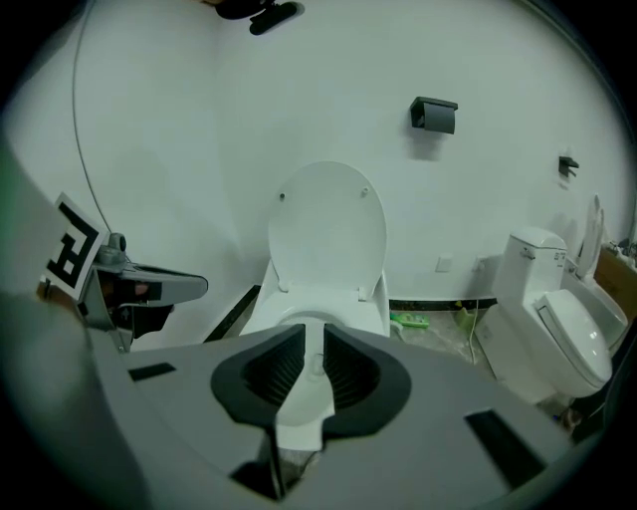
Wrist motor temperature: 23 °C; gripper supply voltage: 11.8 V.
Operator: What's the range from the camera to pixel x=196, y=153 (cm)?
Robot: 59.1
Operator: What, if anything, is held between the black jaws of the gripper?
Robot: The gripper does not appear to be holding anything.
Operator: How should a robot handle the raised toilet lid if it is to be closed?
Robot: It should lower the lid slowly and keep control of it so that it does not slam.
Operator: In this picture, how far from the camera is pixel x=440, y=284 (cm)?
Robot: 73.1
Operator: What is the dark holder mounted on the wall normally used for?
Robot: Holding toilet paper
Operator: Is the spot at x=410, y=322 nearer the camera than pixel x=251, y=248, or is it the reverse?
Robot: spot at x=410, y=322
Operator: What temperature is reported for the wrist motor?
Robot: 23 °C
Operator: How far is pixel x=193, y=262 from me, looking through this camera (cm)?
Robot: 65.8
